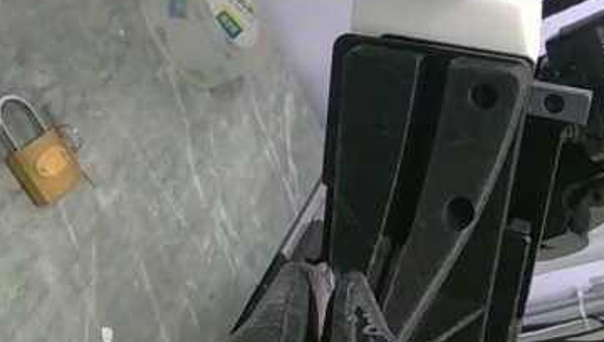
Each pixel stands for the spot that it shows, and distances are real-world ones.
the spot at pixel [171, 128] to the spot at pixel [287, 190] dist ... 0.16 m
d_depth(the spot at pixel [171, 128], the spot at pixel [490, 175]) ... 0.34 m
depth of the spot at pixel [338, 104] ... 0.21 m
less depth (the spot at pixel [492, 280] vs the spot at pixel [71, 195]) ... the spot at pixel [492, 280]
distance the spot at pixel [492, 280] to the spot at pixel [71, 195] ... 0.28 m
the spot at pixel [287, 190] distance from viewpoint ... 0.67 m
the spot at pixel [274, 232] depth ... 0.62 m
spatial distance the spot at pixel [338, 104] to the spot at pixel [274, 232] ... 0.41 m
